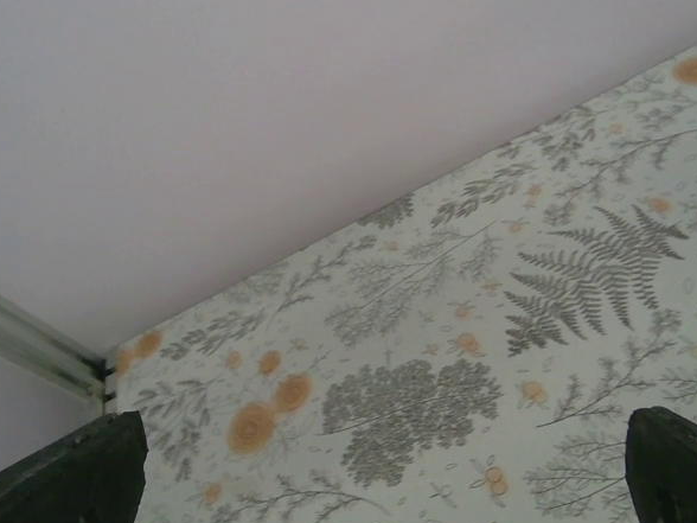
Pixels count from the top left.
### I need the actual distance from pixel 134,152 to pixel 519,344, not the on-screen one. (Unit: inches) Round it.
around 13 inches

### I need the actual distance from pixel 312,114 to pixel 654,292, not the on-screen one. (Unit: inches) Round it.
around 12 inches

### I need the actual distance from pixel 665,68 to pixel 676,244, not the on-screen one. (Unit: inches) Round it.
around 8 inches

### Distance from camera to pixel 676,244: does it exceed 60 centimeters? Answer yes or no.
no

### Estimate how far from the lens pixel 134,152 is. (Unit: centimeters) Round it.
around 41 centimeters

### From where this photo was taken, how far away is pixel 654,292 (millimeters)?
around 342 millimeters

